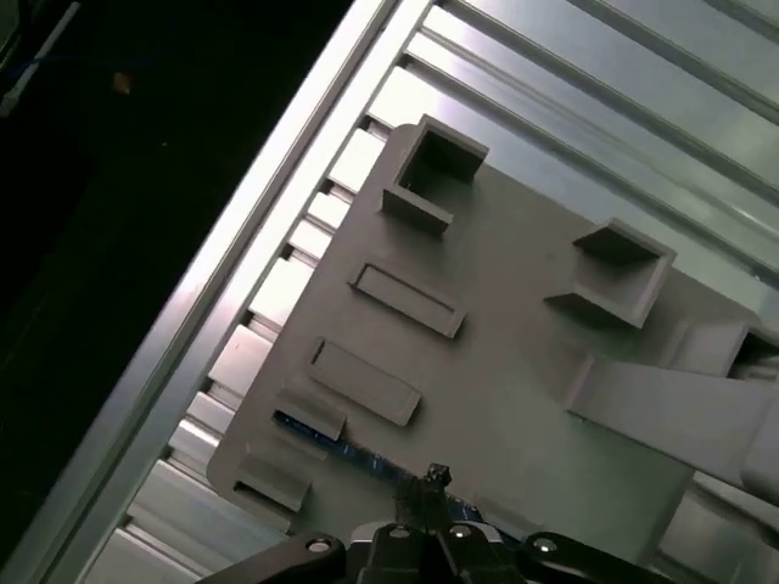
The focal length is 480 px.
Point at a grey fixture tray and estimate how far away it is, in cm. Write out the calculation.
Location: (422, 352)
Endpoints: (303, 294), (678, 500)
Size in the image = √((678 − 303)² + (500 − 294)²) = 428 px
Actual size ≈ 21.8 cm
Depth = focal length × actual size ÷ size in the image = 480 × 21.8 ÷ 428 = 24.4 cm
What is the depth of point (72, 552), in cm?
24.1
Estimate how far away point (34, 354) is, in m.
1.034
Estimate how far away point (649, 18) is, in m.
0.258
